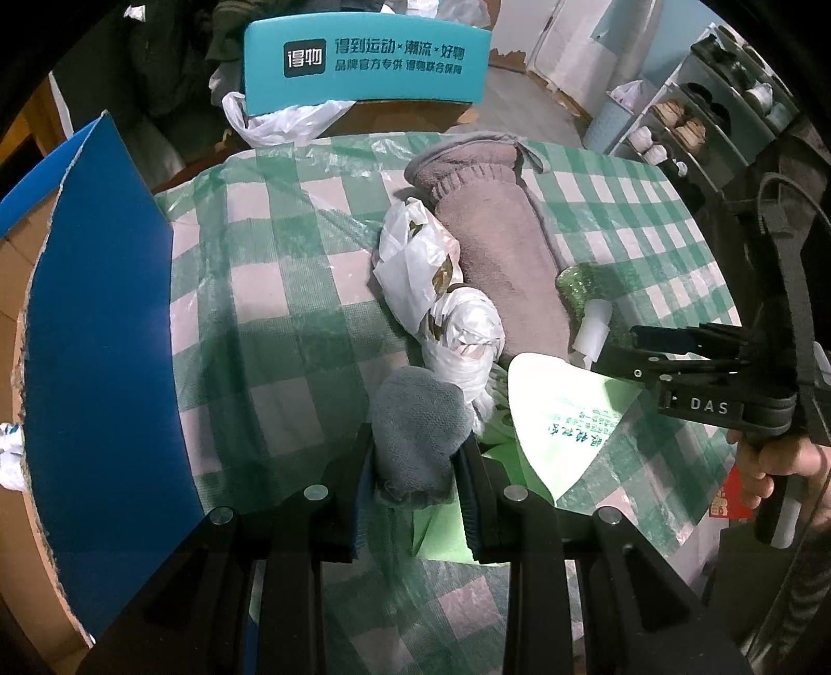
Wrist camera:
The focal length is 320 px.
Question: The grey sock at (419,416) length?
1: 27 mm
2: 15 mm
3: 8 mm
4: 49 mm
Answer: 4

Question: What's the minimum gripper opening that fits around the grey sock at (419,416)?
1: 32 mm
2: 17 mm
Answer: 1

Question: Can you tell how far the grey sock at (419,416) is from the camera?
1: 203 mm
2: 101 mm
Answer: 2

